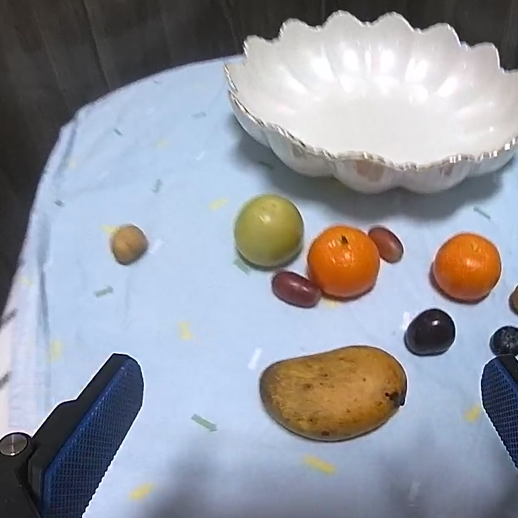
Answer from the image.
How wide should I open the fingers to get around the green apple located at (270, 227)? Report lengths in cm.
4.5cm
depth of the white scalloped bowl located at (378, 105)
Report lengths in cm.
40.8cm
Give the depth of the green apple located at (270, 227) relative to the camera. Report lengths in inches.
10.3in
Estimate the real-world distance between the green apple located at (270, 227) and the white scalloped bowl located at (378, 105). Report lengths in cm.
21.9cm
